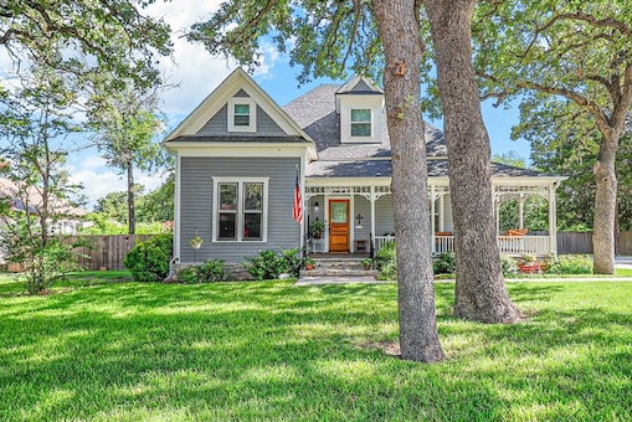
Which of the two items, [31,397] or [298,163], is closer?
[31,397]

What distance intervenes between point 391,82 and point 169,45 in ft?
18.3

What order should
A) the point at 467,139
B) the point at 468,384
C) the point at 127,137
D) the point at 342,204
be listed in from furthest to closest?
the point at 127,137
the point at 342,204
the point at 467,139
the point at 468,384

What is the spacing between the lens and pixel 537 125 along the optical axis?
1796 cm

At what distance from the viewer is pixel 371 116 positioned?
15.2m

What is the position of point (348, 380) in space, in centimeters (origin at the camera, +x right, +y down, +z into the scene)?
(27, 138, 306)

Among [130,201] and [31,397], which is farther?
[130,201]

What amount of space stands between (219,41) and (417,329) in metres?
7.62

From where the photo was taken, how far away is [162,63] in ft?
28.1

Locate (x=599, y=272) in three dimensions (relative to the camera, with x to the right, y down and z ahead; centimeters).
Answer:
(873, 189, 1117)

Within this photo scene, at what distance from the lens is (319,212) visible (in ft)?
47.7

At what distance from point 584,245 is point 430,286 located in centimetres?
2579

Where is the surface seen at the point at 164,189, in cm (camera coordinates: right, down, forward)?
(-775, -109, 2048)

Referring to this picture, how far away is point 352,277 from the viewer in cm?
1102

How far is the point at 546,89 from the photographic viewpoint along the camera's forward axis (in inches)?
417

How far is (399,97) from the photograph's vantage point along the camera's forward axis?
3818mm

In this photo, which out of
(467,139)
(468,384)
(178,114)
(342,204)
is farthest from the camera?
(178,114)

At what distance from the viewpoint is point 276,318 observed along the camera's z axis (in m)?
5.74

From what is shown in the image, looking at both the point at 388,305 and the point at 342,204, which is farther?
the point at 342,204

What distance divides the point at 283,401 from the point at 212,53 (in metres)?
8.06

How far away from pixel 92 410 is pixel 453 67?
5.76 metres

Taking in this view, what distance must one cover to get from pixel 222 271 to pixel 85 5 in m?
7.06

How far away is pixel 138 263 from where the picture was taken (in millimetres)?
11757
